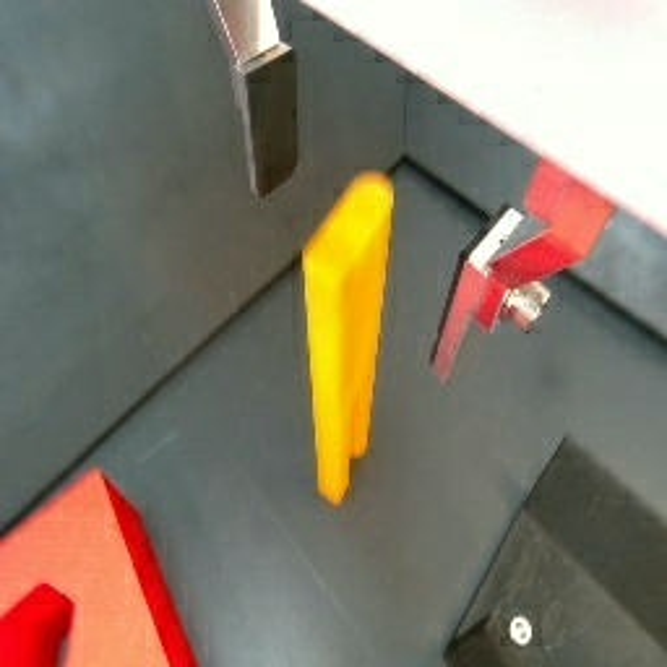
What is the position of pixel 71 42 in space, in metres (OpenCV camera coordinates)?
(-0.153, -0.132, 0.243)

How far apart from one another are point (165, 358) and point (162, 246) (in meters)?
0.06

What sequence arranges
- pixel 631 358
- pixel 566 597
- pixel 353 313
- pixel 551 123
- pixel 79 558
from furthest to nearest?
pixel 631 358 → pixel 566 597 → pixel 79 558 → pixel 353 313 → pixel 551 123

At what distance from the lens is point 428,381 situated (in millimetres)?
280

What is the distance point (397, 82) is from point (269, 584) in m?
0.33

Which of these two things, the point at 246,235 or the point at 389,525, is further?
the point at 246,235

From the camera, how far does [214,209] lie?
0.29 meters

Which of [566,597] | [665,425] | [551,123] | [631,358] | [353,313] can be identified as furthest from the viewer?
[631,358]

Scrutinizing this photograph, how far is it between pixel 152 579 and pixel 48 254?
0.510ft

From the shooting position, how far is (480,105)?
7.5 cm

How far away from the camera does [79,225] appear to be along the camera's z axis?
0.25 metres

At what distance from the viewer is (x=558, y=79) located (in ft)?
0.21

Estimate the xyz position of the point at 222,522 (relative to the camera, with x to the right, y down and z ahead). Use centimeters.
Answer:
(-6.1, 8.3, 24.1)

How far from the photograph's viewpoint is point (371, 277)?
146mm

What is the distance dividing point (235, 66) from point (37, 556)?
0.18 metres

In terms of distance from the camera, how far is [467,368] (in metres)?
0.28

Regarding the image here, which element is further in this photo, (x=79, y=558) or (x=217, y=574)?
(x=217, y=574)

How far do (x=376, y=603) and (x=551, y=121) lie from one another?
0.20m

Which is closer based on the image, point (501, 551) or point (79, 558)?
point (79, 558)

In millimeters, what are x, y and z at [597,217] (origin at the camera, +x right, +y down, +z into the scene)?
(55, -18, 82)

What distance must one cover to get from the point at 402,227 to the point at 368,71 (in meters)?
0.11

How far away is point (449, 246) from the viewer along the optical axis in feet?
1.11

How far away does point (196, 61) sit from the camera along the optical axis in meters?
0.28
